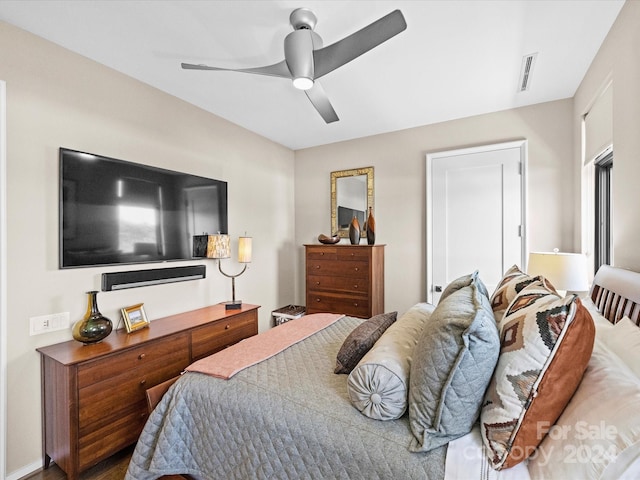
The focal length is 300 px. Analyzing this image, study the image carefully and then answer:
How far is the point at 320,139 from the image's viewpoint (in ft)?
12.8

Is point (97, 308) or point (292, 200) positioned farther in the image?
point (292, 200)

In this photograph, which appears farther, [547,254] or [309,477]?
[547,254]

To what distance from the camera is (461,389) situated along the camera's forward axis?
1.00 meters

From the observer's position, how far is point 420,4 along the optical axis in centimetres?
167

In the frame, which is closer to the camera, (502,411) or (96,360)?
(502,411)

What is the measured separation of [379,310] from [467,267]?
3.46ft

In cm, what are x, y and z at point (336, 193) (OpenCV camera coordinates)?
(22, -61, 399)

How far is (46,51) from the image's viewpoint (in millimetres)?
1952

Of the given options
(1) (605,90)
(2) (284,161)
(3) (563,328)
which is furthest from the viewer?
(2) (284,161)

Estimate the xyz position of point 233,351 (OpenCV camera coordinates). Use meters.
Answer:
(-0.51, 0.66, 1.79)

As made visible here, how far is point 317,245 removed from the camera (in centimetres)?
356

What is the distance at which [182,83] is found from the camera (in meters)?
2.51

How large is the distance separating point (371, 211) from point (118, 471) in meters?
3.16

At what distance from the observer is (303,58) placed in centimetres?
164

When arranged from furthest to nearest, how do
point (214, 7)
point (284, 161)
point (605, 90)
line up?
point (284, 161) → point (605, 90) → point (214, 7)

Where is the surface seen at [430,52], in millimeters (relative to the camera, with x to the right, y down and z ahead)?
(766, -1299, 2094)

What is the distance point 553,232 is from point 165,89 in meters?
3.76

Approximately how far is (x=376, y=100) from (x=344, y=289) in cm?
197

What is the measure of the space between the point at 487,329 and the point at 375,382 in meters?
0.45

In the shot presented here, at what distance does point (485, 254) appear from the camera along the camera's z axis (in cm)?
312

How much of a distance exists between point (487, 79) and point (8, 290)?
12.0ft

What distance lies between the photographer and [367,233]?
137 inches
